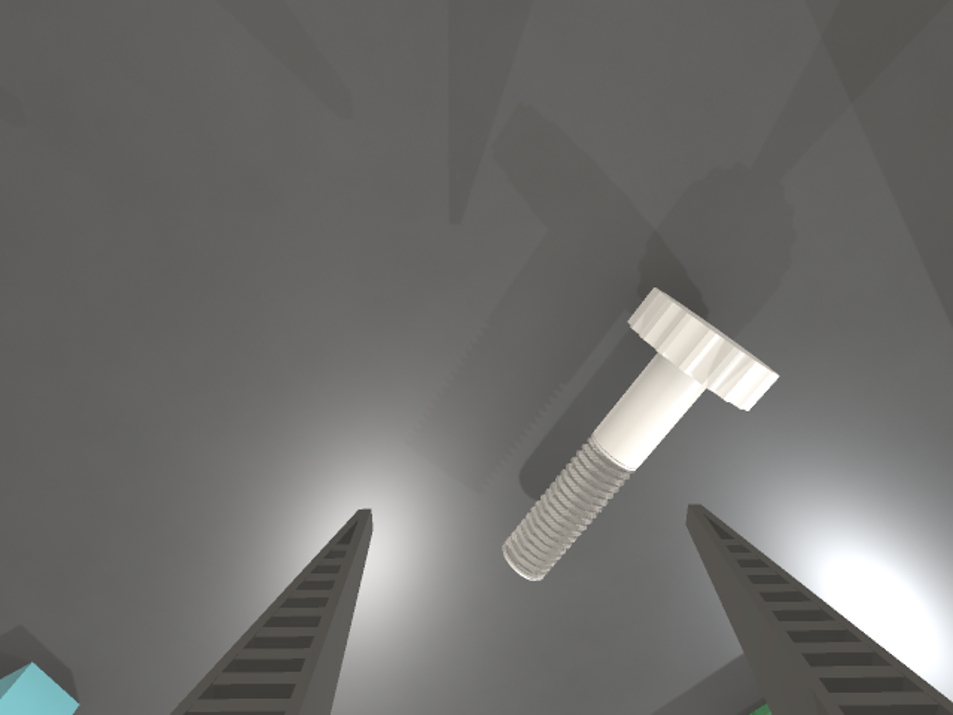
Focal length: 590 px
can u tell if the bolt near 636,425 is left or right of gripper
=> right
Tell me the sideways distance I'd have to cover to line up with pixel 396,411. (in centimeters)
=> left: 5 cm
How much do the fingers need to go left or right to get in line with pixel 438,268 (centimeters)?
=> left: 3 cm
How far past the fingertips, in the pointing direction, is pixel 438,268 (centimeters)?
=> 7 cm
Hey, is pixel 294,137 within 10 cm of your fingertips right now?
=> no
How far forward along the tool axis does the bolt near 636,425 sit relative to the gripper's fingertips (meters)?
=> 0.04 m
